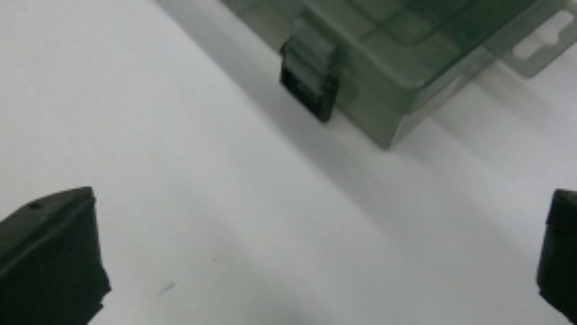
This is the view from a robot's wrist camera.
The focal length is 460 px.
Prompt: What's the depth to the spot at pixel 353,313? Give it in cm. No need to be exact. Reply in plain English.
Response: The picture puts the spot at pixel 353,313 at a depth of 16 cm.

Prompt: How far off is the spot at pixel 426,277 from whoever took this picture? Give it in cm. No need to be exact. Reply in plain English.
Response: As far as I can tell, the spot at pixel 426,277 is 16 cm from the camera.

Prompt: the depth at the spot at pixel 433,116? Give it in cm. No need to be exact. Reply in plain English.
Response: The scene depth at the spot at pixel 433,116 is 19 cm.

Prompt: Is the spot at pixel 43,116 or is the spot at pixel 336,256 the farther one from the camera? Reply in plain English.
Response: Checking the spot at pixel 43,116 against the spot at pixel 336,256, the farther from the camera turns out to be the spot at pixel 43,116.

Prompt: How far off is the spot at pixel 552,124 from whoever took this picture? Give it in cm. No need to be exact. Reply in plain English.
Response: The camera is separated from the spot at pixel 552,124 by 19 cm.

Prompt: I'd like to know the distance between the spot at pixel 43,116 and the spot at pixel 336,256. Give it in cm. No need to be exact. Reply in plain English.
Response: The spot at pixel 336,256 lies at a distance from the spot at pixel 43,116 of about 14 cm.

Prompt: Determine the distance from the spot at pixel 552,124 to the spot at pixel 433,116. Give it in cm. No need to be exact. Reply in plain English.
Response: The distance from the spot at pixel 552,124 to the spot at pixel 433,116 is 5 cm.

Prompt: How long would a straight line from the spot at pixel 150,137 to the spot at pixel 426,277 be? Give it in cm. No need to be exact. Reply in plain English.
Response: The distance from the spot at pixel 150,137 to the spot at pixel 426,277 is 12 cm.

